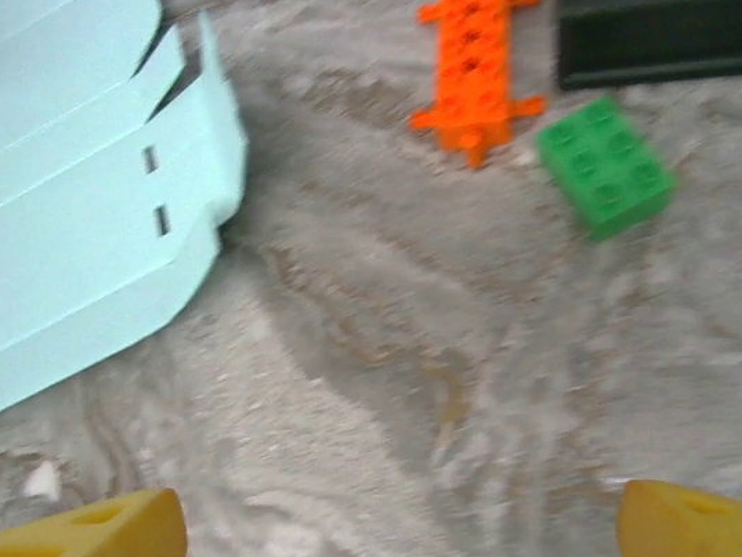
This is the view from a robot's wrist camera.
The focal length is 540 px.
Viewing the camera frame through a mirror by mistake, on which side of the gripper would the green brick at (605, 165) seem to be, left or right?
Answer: left
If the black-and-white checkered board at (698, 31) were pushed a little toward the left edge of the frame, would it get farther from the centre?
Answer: no
